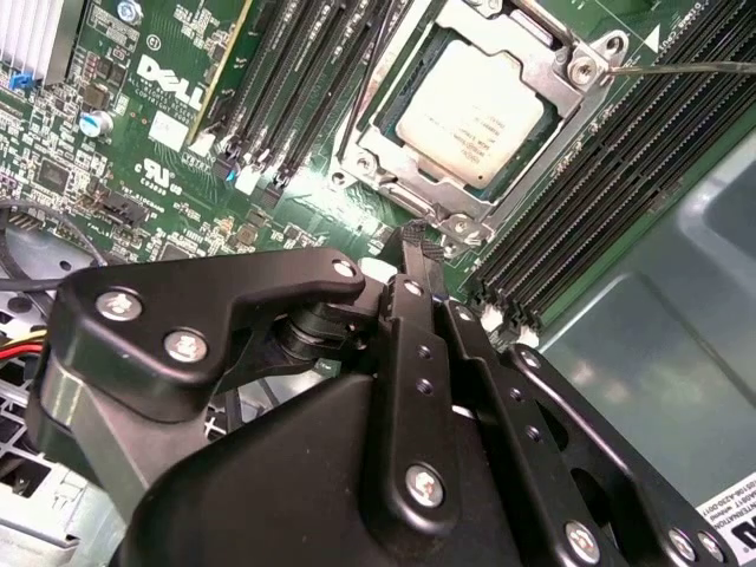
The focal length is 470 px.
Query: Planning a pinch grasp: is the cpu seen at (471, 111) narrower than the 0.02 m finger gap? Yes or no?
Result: no
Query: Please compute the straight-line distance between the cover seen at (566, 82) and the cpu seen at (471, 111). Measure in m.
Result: 0.034 m
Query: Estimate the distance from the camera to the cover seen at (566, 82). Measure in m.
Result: 0.163 m
